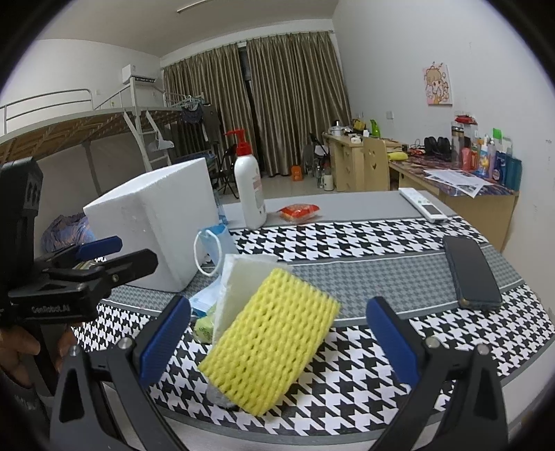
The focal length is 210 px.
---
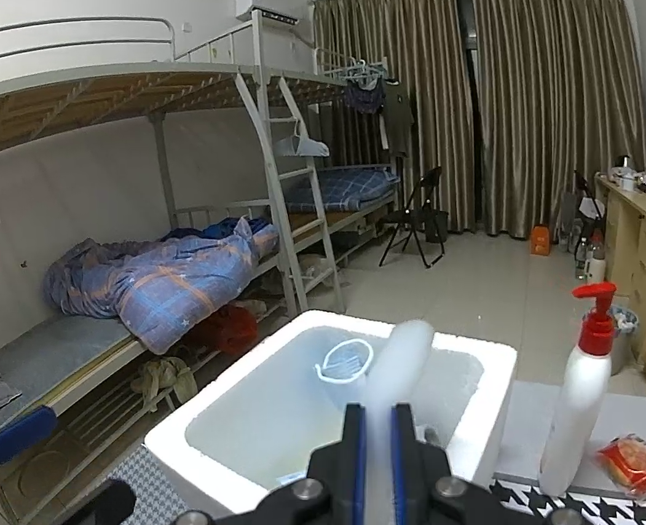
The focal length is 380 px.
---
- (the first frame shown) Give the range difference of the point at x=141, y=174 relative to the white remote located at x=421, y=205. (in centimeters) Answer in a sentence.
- The camera's distance to the point at x=141, y=174 is greater than its distance to the white remote located at x=421, y=205 by 233.9 cm.
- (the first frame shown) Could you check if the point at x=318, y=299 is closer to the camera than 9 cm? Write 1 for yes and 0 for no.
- 0
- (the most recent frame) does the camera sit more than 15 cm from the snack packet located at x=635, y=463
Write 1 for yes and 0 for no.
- 1
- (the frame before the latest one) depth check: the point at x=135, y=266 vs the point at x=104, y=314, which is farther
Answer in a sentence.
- Of the point at x=135, y=266 and the point at x=104, y=314, the one sitting further away is the point at x=104, y=314.
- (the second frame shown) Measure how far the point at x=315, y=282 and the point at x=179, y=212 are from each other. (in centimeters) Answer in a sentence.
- A straight line from the point at x=315, y=282 to the point at x=179, y=212 would be 114.8 cm long.
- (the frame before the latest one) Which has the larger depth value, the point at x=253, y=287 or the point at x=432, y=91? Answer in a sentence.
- Of the point at x=253, y=287 and the point at x=432, y=91, the one farther from the camera is the point at x=432, y=91.
